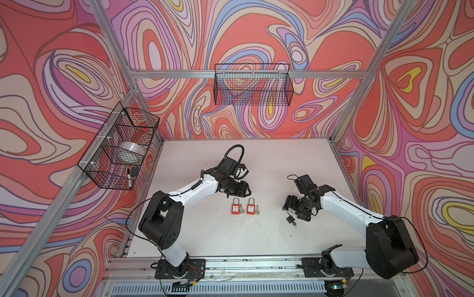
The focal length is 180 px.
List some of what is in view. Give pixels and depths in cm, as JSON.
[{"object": "white tape roll", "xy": [127, 152], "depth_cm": 70.4}]
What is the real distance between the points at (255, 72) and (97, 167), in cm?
79.6
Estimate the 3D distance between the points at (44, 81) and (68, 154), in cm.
22.2
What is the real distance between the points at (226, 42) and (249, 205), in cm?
78.8
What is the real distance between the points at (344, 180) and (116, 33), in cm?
134.7
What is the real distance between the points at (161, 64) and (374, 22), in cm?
99.3
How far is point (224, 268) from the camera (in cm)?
75.6
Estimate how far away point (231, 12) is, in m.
0.765
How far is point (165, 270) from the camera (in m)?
0.735
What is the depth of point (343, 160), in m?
1.184
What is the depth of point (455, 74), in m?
0.563
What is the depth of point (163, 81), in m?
0.969
